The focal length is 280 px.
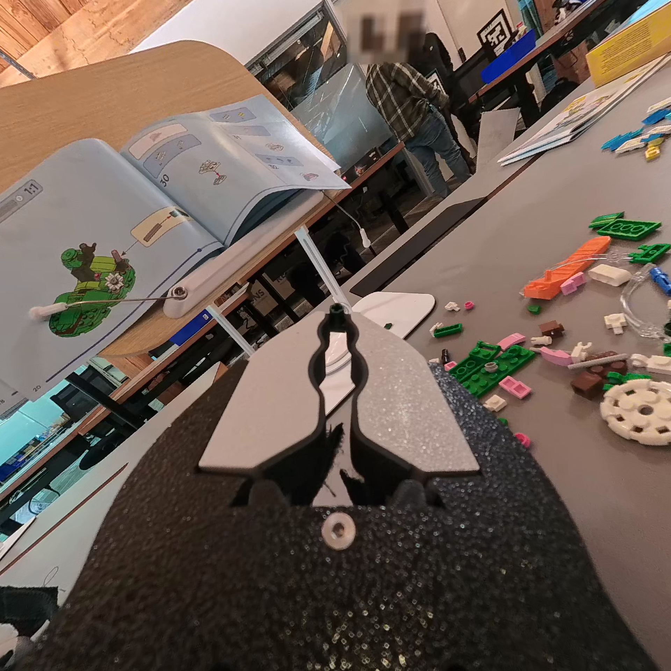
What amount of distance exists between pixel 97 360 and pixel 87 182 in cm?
350.2

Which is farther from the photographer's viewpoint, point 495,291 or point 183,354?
point 183,354

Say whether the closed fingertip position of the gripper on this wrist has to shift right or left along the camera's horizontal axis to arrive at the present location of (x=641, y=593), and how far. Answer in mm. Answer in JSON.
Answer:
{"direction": "right", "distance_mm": 98}

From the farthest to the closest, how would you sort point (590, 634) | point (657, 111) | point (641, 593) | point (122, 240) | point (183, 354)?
point (183, 354), point (657, 111), point (122, 240), point (641, 593), point (590, 634)

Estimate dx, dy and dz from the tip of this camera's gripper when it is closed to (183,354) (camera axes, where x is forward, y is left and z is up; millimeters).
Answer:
(1633, 959, -127)

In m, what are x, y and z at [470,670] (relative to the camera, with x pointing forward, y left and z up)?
(0.036, -0.017, -0.043)

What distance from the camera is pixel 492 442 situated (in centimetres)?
6.9

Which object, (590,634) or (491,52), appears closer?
(590,634)

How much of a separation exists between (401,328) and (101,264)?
267mm

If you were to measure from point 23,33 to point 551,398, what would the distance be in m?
4.482

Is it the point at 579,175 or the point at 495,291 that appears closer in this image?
the point at 495,291

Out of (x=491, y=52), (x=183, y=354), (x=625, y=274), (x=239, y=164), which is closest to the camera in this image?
(x=625, y=274)

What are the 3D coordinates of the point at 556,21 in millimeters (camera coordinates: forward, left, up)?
(2185, -1716, 2437)

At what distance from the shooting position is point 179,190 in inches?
9.72

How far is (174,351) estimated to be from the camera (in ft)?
5.301

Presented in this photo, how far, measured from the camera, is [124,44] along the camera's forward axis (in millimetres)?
2716

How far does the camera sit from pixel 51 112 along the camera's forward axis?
0.778ft

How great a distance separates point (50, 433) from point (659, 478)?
13.683ft

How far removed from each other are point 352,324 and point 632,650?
9.8 cm

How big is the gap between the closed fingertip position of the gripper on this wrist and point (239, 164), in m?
0.197

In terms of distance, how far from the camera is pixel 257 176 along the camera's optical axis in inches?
9.78

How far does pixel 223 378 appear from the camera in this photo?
0.287 feet

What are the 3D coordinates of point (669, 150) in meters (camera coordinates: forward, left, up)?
(0.250, -0.297, 0.164)

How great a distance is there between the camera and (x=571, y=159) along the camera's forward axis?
0.362 m

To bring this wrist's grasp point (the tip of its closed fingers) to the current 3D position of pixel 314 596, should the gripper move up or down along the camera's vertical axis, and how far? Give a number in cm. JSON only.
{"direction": "down", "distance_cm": 4.8}

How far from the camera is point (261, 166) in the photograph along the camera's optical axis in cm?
26.1

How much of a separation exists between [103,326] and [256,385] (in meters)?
0.197
